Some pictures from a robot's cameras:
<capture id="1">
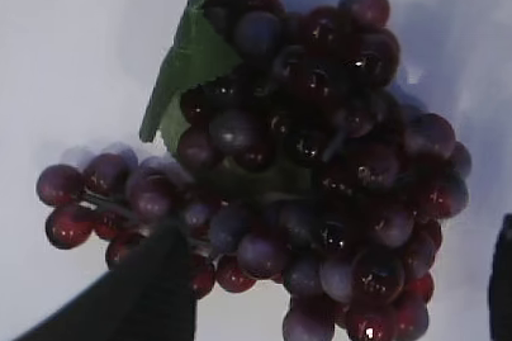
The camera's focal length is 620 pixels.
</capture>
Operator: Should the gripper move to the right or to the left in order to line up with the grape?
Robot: left
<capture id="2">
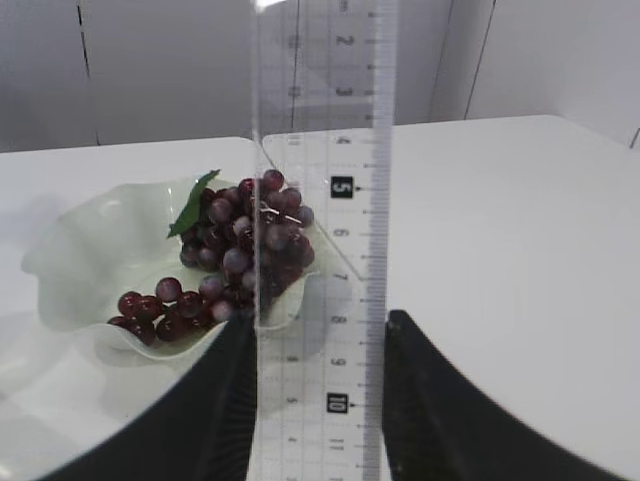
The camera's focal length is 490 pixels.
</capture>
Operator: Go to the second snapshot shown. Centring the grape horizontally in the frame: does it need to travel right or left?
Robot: right
